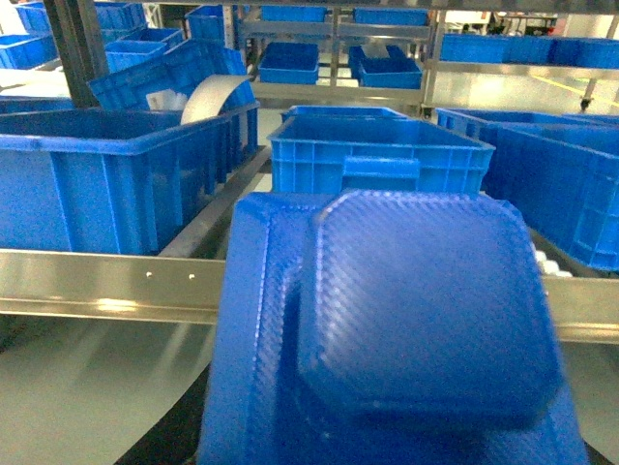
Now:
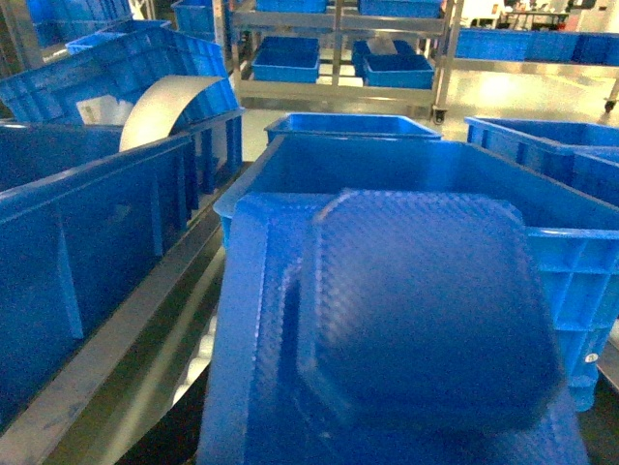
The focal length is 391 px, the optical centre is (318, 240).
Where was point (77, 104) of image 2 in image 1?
[147, 95]
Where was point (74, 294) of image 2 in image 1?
[180, 197]
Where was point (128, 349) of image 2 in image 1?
[211, 228]
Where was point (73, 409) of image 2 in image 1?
[192, 246]
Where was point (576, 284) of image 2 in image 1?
[452, 176]
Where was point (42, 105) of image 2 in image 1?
[122, 96]
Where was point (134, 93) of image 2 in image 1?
[188, 87]
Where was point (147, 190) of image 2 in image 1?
[207, 148]
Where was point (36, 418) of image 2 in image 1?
[175, 248]
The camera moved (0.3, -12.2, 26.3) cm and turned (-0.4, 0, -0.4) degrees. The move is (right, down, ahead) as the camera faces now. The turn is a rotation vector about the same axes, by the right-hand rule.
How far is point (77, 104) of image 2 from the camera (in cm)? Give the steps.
Same point in image 1: (147, 95)
Lens distortion: small
Corrected for the turn = (147, 95) rotated by (0.4, 0, 0.4) degrees = (148, 91)
Parallax in x = 148 - 77 = 71 px
Pixels from centre = 148 - 318 = -170 px
Depth = (focal length · move right - pixels from centre · move ahead) / parallax = (391 · 0.3 - (-170) · 26.3) / 71 = (117.3 - (-4471)) / 71 = 4588.3 / 71 = 64.6 cm
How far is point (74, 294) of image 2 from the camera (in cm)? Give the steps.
Same point in image 1: (180, 197)
Lens distortion: small
Corrected for the turn = (180, 197) rotated by (0.4, 0, 0.4) degrees = (180, 193)
Parallax in x = 180 - 74 = 106 px
Pixels from centre = 180 - 318 = -138 px
Depth = (focal length · move right - pixels from centre · move ahead) / parallax = (391 · 0.3 - (-138) · 26.3) / 106 = (117.3 - (-3629.4)) / 106 = 3746.7 / 106 = 35.3 cm
